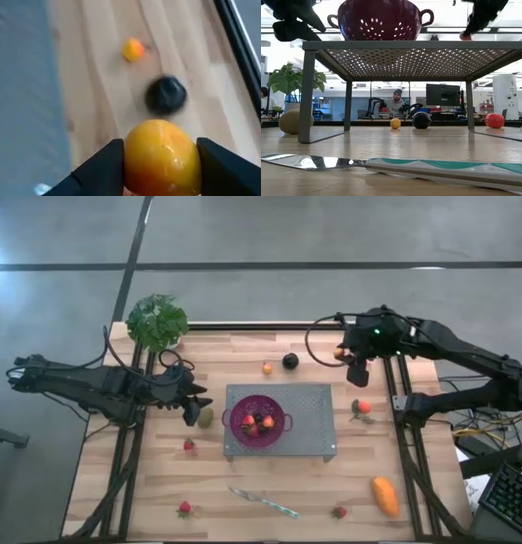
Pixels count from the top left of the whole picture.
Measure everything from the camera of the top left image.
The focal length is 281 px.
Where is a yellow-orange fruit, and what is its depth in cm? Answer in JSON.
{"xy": [161, 164], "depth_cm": 9.0}
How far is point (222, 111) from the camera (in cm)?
41.9
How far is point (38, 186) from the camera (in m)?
0.213
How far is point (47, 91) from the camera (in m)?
0.241
